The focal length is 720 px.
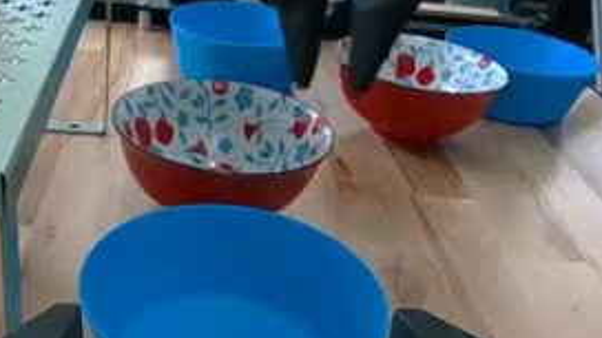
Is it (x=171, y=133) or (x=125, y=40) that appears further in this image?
(x=125, y=40)

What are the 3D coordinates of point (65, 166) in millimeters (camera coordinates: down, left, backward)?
(-2, 155, -456)

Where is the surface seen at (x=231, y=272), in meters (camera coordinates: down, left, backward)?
(0.049, 0.033, -0.334)

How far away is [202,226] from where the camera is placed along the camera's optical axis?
1.062ft

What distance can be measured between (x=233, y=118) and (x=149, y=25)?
1.061 ft

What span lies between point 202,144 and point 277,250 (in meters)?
0.128

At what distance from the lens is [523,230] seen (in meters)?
0.478

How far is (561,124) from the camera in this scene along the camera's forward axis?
2.136 feet

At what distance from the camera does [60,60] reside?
24.4cm

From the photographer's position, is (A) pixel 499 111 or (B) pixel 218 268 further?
(A) pixel 499 111

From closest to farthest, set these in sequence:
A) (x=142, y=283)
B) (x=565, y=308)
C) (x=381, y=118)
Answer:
(x=142, y=283) < (x=565, y=308) < (x=381, y=118)

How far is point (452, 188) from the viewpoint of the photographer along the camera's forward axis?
515mm

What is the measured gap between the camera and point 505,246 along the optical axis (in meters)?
0.457

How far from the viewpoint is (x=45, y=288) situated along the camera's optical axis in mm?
342

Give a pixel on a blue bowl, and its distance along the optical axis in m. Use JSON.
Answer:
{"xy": [233, 325], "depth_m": 0.324}

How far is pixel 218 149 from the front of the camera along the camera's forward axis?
42.8cm

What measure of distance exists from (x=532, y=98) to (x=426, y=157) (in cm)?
12.3

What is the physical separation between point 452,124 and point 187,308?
0.283m
